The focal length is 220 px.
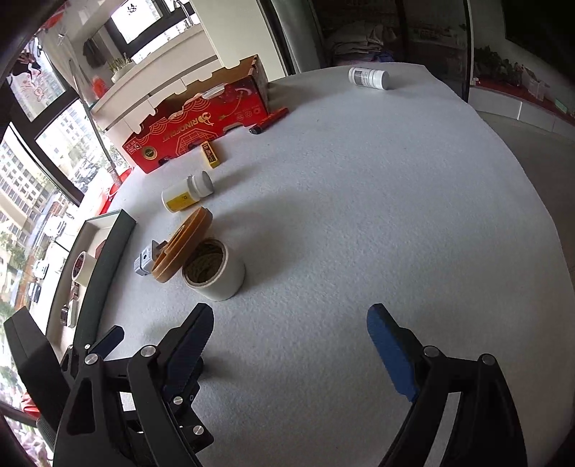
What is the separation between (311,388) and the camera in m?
0.13

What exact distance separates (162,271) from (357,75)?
16.89 inches

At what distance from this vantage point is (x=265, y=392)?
134 millimetres

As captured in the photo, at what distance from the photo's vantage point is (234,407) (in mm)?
132

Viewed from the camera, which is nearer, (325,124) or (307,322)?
(307,322)

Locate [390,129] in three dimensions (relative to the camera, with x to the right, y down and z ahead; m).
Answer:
(0.129, -0.151, 0.238)

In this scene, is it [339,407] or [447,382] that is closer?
[447,382]

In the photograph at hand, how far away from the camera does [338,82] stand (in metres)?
0.35

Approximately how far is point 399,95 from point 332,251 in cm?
32.0

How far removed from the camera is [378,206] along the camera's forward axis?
186mm

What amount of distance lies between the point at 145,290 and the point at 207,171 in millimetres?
188

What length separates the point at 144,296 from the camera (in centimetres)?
21.2

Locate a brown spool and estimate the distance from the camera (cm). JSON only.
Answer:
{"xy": [183, 244], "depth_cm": 16.0}

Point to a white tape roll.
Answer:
(215,273)

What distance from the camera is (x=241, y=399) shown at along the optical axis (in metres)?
0.14

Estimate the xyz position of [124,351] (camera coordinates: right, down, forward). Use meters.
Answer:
(-0.193, 0.123, 0.182)

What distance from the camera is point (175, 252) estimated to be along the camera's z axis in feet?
0.52

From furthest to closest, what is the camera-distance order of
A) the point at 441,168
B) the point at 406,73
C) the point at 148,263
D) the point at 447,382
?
1. the point at 406,73
2. the point at 148,263
3. the point at 441,168
4. the point at 447,382

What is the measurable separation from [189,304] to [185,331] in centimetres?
11.9
